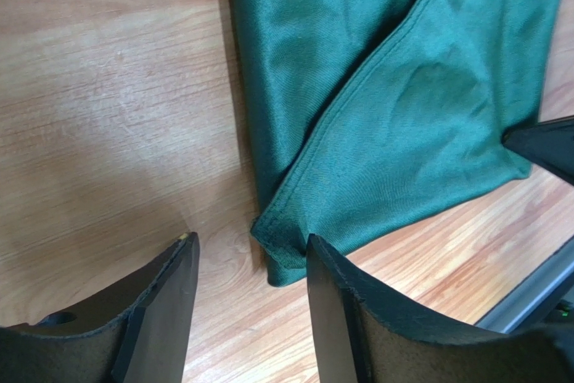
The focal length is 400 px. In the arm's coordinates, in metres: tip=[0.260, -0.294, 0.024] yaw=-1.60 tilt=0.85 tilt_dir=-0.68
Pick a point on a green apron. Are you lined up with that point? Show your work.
Green apron: pixel (394, 53)
Spot straight below the gripper: (228, 232)
Error right in the image ≈ 0.084 m
Error up in the image ≈ 0.073 m
Image right, in the arm's axes = (cos(yaw), sin(yaw)) = (cos(-1.60), sin(-1.60)) = (-0.029, -1.000)
Image up, in the arm's axes = (-sin(yaw), cos(yaw)) = (1.000, -0.029)
Move = error right · image right + error up · image up = 0.084 · (-0.029, -1.000) + 0.073 · (1.000, -0.029) = (0.071, -0.086) m
New position = tip + move = (0.260, -0.294) + (0.071, -0.086) = (0.331, -0.380) m
Distance to move = √(0.071² + (-0.086)²) = 0.112 m
Lined up (within 0.02 m)? 0.112 ≥ 0.02, so no
